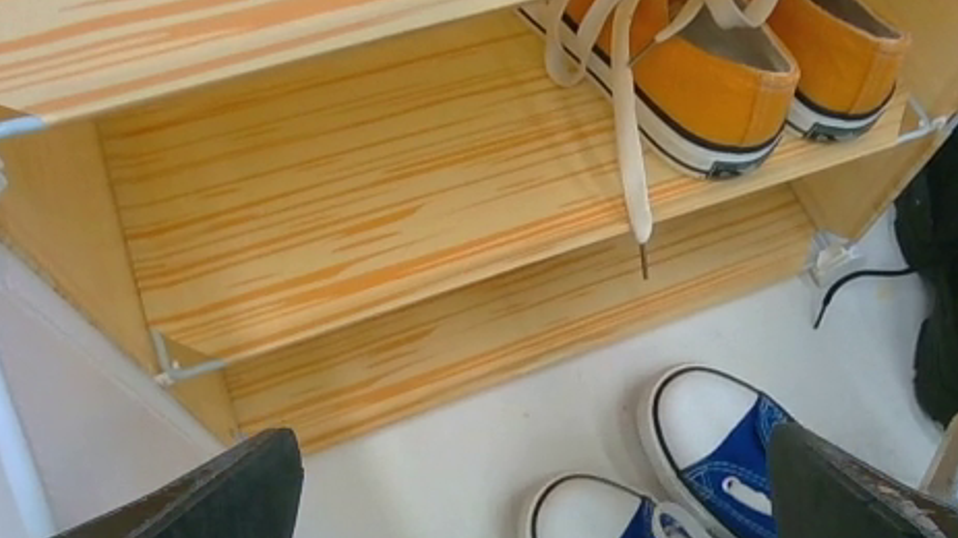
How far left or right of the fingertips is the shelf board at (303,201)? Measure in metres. Something like 0.108m left.
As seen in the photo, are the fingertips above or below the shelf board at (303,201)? The fingertips appear below the shelf board at (303,201) in the photo.
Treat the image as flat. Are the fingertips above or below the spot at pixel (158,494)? The fingertips appear above the spot at pixel (158,494) in the image.
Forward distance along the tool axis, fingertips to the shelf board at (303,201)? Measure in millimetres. That'd be 209mm.
